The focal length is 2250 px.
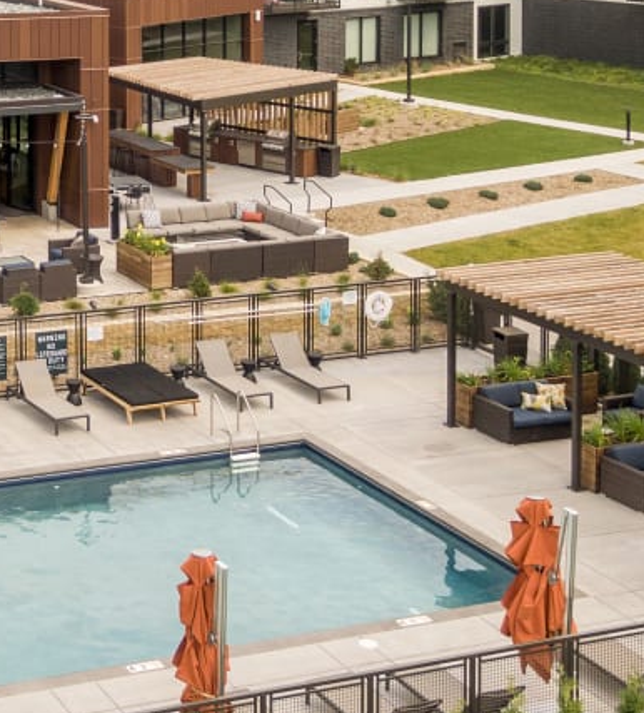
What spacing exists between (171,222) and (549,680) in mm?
26915

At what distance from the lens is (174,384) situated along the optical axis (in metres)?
36.5

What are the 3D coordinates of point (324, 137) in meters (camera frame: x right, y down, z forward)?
(0.06, -5.47, 56.33)

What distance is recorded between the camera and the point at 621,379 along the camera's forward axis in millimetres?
35540

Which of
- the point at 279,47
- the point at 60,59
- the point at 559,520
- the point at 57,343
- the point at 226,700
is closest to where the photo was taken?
the point at 226,700

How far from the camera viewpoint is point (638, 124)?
62.2 metres

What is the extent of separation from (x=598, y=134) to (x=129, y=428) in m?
27.9

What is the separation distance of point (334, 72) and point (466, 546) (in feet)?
143

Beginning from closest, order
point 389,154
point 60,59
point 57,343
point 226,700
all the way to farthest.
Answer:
point 226,700
point 57,343
point 60,59
point 389,154

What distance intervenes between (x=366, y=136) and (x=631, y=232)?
1266 cm

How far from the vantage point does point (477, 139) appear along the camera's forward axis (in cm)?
5934

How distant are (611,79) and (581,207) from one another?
2203 centimetres

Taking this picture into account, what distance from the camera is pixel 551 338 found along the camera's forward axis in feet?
135

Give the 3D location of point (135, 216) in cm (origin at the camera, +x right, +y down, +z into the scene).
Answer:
(-395, -298, 4783)

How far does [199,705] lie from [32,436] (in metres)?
14.5

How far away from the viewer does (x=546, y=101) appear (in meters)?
66.7

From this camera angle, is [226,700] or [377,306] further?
[377,306]

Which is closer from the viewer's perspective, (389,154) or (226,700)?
(226,700)

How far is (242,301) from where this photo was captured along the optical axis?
4058 centimetres

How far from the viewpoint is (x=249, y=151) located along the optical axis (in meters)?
56.4

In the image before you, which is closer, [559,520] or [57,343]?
[559,520]

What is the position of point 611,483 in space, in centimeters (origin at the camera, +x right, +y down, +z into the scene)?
(405, 177, 3148)

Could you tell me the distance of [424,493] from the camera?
1260 inches
